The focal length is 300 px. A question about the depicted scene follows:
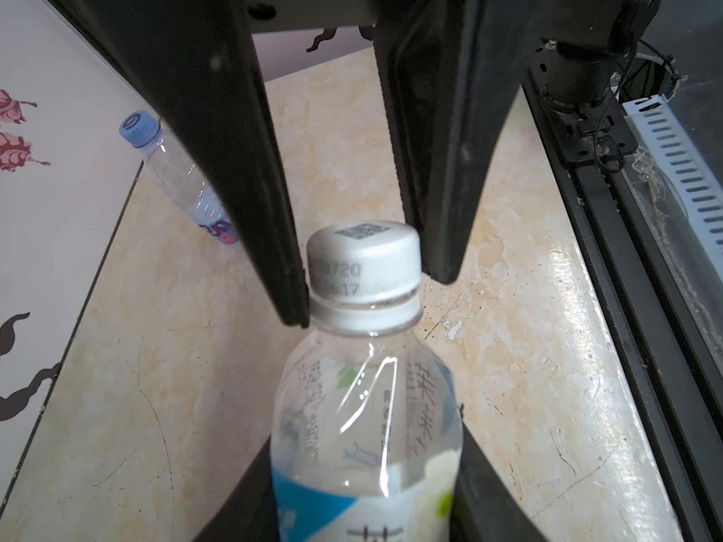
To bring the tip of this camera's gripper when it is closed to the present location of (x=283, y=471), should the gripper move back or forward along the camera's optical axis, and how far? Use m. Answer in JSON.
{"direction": "back", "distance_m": 0.028}

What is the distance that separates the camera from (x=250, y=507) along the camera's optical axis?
0.205 feet

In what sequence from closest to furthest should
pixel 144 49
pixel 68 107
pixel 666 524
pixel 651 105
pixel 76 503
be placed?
pixel 144 49
pixel 666 524
pixel 651 105
pixel 76 503
pixel 68 107

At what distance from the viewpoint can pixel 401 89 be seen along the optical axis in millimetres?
87

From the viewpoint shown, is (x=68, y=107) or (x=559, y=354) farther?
(x=68, y=107)

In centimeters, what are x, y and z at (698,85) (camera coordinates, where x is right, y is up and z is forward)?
(38.2, 19.7, 32.9)

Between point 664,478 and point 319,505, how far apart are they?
0.302 metres

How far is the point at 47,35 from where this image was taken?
52.5 centimetres

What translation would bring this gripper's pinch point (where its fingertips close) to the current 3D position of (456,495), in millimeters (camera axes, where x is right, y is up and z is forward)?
(20, 0, -28)

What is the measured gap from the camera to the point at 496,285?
316 millimetres

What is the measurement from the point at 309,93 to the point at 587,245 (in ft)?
1.615

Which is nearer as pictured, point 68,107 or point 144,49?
point 144,49

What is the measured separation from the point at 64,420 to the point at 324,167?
48.0cm

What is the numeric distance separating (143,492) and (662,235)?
59.2 cm

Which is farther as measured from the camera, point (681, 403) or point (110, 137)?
point (110, 137)

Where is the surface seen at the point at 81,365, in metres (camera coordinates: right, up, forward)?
(-0.404, -0.127, 0.449)

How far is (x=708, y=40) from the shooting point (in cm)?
34.6

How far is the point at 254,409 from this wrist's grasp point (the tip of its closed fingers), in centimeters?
29.1

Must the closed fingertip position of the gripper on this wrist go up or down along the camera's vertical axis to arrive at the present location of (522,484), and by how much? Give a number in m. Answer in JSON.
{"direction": "down", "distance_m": 0.115}

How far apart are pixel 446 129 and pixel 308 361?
6.0 centimetres

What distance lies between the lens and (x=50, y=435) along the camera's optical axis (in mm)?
417

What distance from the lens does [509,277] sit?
0.315m

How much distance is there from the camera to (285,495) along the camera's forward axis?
0.221 ft

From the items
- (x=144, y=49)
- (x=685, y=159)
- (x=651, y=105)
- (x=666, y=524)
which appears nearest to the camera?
(x=144, y=49)

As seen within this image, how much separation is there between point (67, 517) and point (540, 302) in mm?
567

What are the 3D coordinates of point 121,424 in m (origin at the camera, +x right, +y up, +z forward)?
(-0.298, -0.178, 0.388)

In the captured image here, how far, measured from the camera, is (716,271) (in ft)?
0.859
